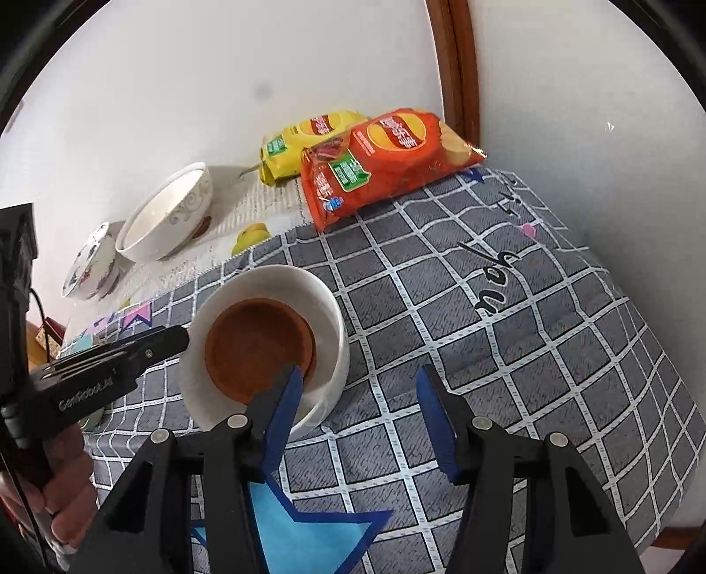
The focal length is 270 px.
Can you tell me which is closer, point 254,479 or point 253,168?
point 254,479

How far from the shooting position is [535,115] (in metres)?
0.257

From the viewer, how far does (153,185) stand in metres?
0.374

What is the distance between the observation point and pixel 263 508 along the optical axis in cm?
14.4

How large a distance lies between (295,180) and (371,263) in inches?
8.08

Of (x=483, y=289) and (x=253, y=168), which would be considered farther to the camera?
(x=253, y=168)

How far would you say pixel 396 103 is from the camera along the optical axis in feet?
1.308

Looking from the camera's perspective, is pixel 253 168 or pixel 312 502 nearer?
pixel 312 502

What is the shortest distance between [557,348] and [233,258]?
0.322 m

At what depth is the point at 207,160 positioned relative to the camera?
0.386 metres

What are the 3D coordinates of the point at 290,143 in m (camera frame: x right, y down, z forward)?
(-0.094, -0.216, 0.320)

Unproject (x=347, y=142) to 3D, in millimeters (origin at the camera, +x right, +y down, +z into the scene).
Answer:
(-12, -168, 253)

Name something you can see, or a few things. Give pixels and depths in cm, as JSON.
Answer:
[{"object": "grey checked cloth", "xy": [508, 318], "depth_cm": 16.9}, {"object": "brown bowl", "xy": [256, 349], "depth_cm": 16.9}]

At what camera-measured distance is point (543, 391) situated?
146 millimetres

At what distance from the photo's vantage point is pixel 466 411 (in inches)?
3.20

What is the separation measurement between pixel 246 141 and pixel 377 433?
0.476 metres

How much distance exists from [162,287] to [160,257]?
5.4 cm

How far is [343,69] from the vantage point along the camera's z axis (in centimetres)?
33.0
